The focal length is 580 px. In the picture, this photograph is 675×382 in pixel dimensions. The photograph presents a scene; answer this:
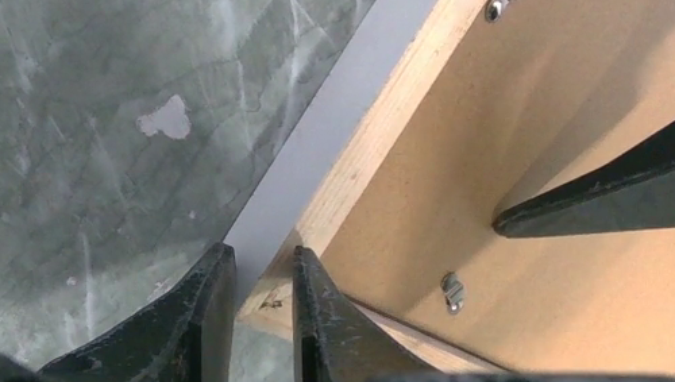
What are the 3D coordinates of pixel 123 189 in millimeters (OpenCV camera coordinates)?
(-51, 0, 134)

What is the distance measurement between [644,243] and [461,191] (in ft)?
0.53

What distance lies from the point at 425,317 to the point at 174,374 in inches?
6.02

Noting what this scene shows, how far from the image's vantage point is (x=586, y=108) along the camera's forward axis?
8.91 inches

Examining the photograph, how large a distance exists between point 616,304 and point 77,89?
0.951 ft

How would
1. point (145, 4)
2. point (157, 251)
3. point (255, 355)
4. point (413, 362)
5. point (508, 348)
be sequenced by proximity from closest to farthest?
1. point (413, 362)
2. point (145, 4)
3. point (157, 251)
4. point (255, 355)
5. point (508, 348)

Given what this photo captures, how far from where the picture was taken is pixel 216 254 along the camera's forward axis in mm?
134

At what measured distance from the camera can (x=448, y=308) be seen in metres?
0.22

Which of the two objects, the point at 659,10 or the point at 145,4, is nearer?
the point at 145,4

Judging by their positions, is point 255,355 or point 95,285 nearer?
point 95,285

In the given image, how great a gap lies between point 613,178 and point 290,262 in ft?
0.35

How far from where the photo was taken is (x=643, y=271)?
1.056 ft

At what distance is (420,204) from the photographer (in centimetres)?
18.9

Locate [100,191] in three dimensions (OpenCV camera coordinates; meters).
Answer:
(-0.055, 0.000, 0.131)

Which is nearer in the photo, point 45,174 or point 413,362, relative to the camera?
point 413,362

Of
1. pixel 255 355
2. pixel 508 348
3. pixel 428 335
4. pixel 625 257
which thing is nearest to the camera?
pixel 255 355

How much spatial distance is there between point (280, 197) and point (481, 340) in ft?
0.44

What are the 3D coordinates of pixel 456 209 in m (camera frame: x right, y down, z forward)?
(0.040, 0.006, 0.201)

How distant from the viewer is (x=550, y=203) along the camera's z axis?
7.80 inches

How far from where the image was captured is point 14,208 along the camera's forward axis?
120 millimetres

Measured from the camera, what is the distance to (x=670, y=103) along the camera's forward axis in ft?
0.86

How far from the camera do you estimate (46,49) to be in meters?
0.11

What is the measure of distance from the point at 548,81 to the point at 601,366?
200mm
